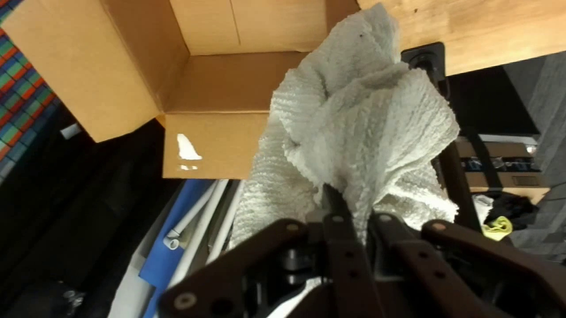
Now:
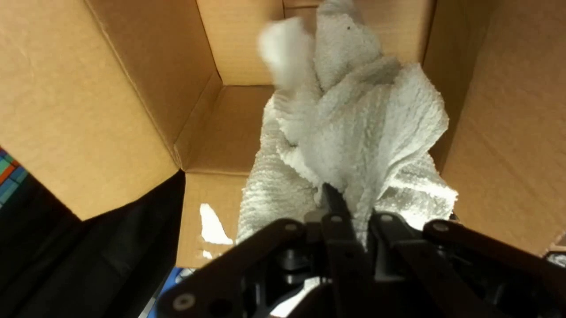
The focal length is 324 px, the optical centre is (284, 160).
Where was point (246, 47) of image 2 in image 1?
[205, 25]
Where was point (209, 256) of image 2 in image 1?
[186, 168]
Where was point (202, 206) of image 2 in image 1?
[179, 135]
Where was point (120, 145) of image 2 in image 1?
[120, 89]
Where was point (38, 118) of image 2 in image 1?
[69, 66]
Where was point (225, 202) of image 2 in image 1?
[195, 131]
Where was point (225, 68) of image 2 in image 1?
[191, 41]
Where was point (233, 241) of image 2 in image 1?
[201, 157]
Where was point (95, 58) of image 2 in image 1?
[103, 27]
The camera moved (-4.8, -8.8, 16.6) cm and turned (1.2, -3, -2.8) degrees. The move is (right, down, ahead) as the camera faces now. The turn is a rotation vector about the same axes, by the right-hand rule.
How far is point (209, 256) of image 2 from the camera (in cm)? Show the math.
Match in image 1: (186, 168)
Lens distortion: small
With the camera's turn undone = (186, 168) rotated by (-1.2, 3, 2.8) degrees = (204, 170)
Disparity in y = 170 − 256 = -86 px
Pixels from centre = 170 − 160 = 10 px
Depth = (focal length × move down − pixels from centre × move ahead) ÷ disparity = (324 × (-8.8) − 10 × 16.6) ÷ (-86) = (-2851.2 − 166) ÷ (-86) = -3017.2 ÷ (-86) = 35.1 cm
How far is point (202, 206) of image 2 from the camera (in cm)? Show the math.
Match in image 1: (179, 135)
Lens distortion: small
With the camera's turn undone = (179, 135) rotated by (-1.2, 3, 2.8) degrees = (199, 138)
Disparity in y = 138 − 206 = -68 px
Pixels from centre = 138 − 160 = -22 px
Depth = (focal length × move down − pixels from centre × move ahead) ÷ disparity = (324 × (-8.8) − (-22) × 16.6) ÷ (-68) = (-2851.2 − (-365.2)) ÷ (-68) = -2486 ÷ (-68) = 36.6 cm
